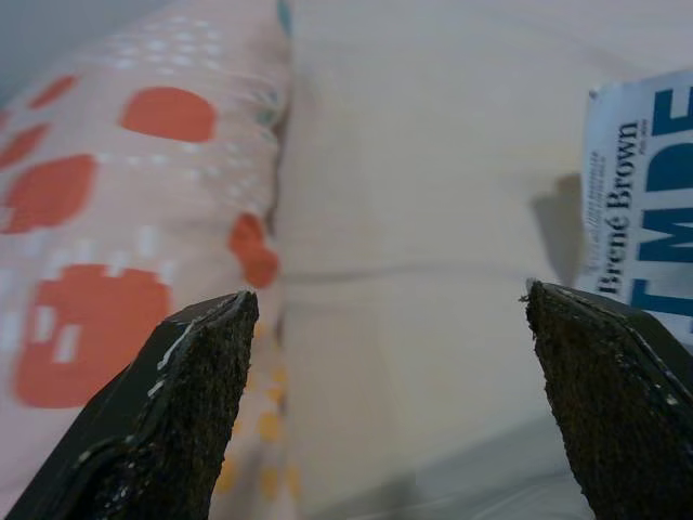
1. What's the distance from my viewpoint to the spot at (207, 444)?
About 79 millimeters
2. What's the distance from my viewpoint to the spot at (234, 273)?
About 247 millimeters
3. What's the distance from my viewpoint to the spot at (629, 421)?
About 68 millimeters
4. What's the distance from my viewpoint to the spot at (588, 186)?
About 271 millimeters
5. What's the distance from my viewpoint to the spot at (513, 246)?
About 284 millimeters
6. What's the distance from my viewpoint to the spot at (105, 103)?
About 295 millimeters
